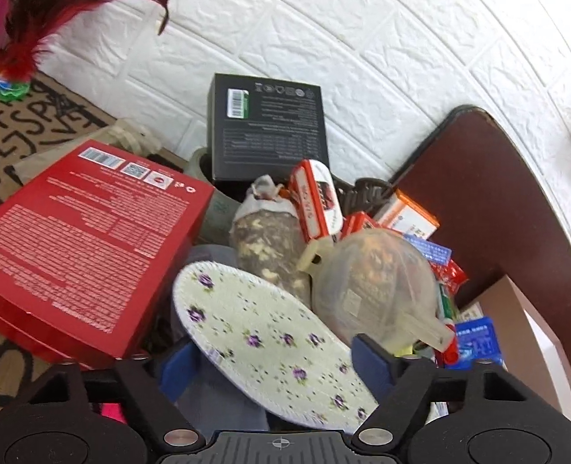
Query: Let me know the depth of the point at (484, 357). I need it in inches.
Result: 9.1 inches
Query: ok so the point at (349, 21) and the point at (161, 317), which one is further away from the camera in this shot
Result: the point at (349, 21)
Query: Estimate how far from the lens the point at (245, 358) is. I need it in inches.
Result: 5.8 inches
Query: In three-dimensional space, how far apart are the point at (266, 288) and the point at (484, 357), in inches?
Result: 7.9 inches
